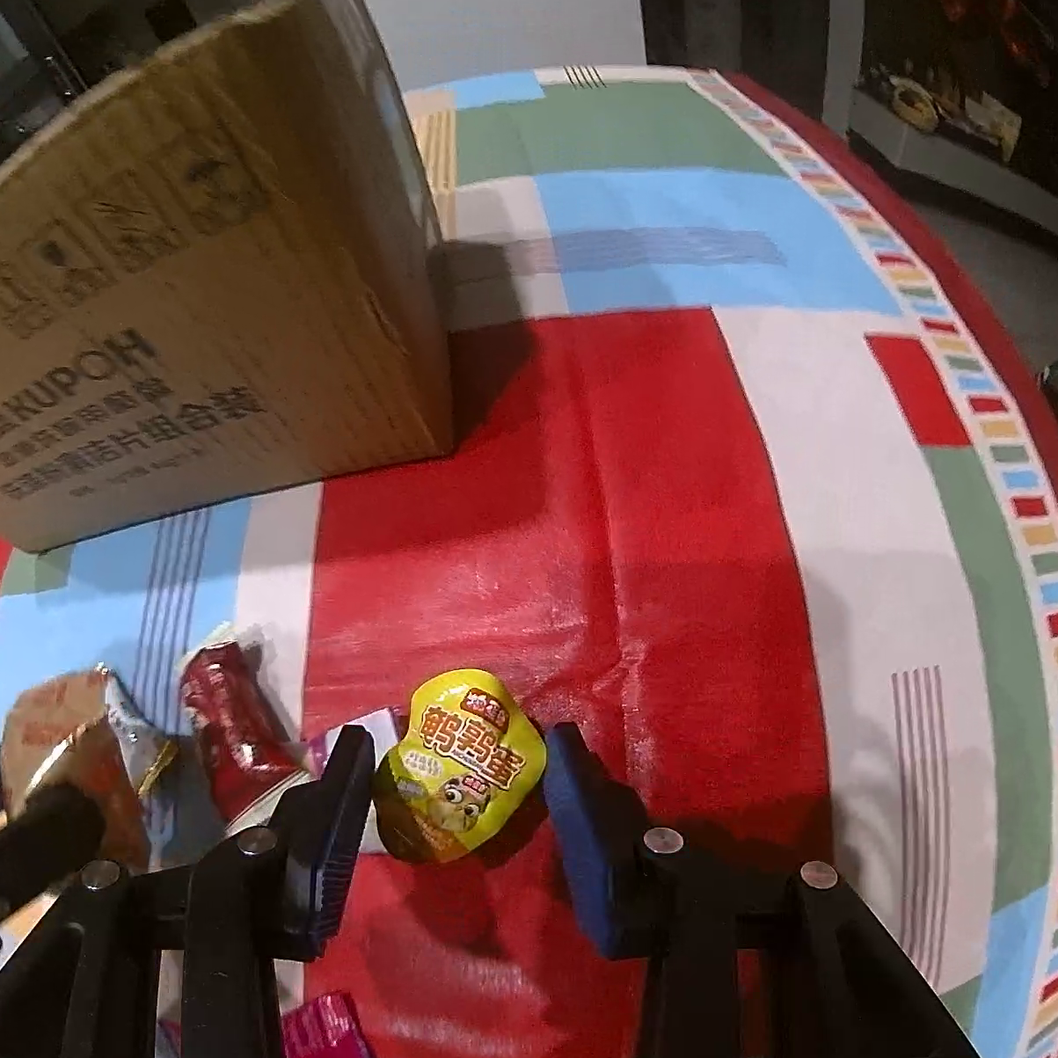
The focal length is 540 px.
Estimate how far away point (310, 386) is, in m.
0.14
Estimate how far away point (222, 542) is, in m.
0.20
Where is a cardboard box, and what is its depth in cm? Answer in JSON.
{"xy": [184, 301], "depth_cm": 10.3}
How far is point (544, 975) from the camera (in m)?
0.12
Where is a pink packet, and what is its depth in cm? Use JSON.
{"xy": [340, 1043], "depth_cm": 11.7}
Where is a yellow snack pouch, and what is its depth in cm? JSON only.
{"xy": [467, 762], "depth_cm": 11.4}
